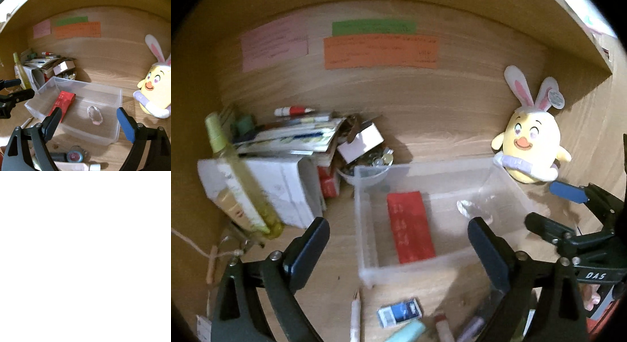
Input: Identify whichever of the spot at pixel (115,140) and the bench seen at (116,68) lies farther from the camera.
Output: the bench seen at (116,68)
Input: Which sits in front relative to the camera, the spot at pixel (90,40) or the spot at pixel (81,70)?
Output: the spot at pixel (90,40)
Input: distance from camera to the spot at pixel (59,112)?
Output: 9.8 cm
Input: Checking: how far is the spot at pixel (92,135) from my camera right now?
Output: 13.0 cm
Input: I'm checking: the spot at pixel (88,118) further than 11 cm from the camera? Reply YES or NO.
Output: YES
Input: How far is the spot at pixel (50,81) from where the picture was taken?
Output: 29.1 cm
